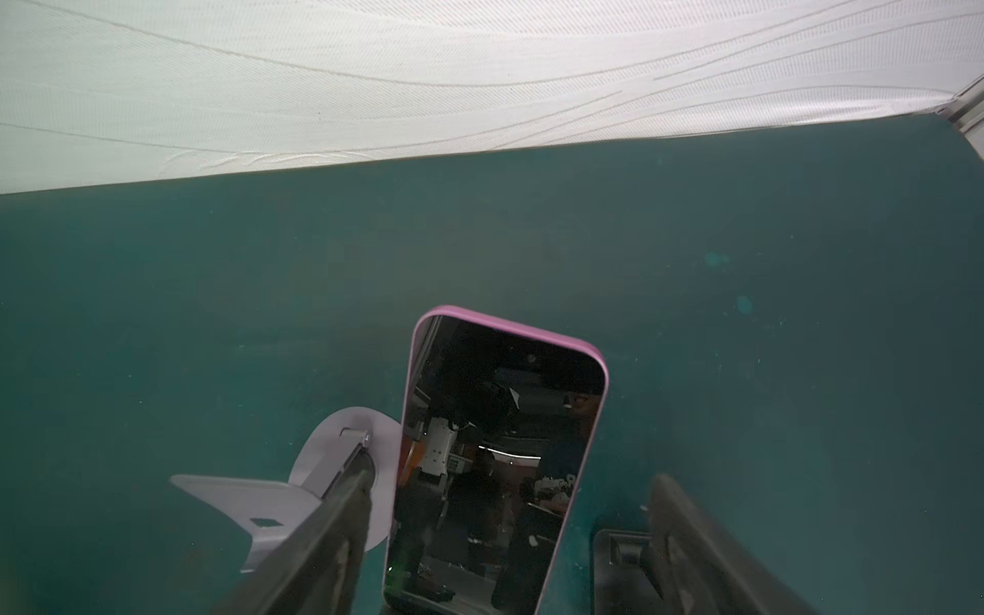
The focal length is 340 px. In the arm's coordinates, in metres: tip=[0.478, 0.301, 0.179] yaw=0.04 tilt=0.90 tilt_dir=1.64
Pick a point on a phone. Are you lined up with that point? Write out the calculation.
Phone: pixel (495, 452)
Where the gripper would land if it went straight down: (509, 484)
Offset right in the image ≈ -0.006 m
Offset up in the image ≈ 0.010 m
Image right, in the arm's axes = (cos(yaw), sin(yaw)) = (cos(0.04), sin(0.04)) = (0.999, 0.040)
Image up, in the arm's axes = (-sin(yaw), cos(yaw)) = (-0.040, 0.999)
Move = offset right · image right + offset up · image up = -0.006 · (0.999, 0.040) + 0.010 · (-0.040, 0.999) = (-0.006, 0.010) m
Goal = tip + move = (0.478, 0.301) + (-0.006, 0.010) = (0.472, 0.311) m
Length of the move = √((-0.006)² + 0.010²) = 0.012 m
Lined up (within 0.02 m)? 0.012 < 0.02, so yes
